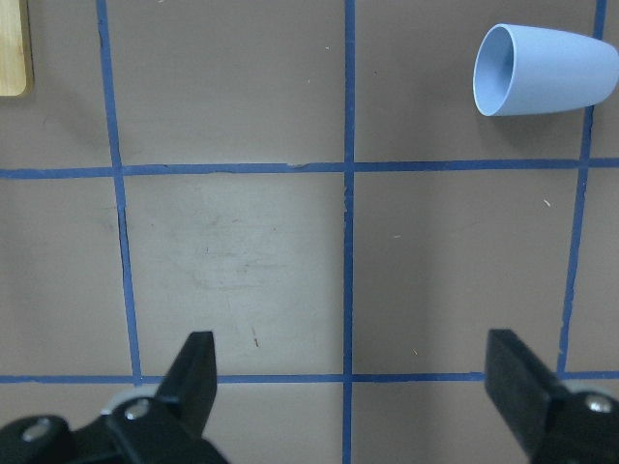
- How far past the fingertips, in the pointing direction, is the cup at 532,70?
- 24.9 cm
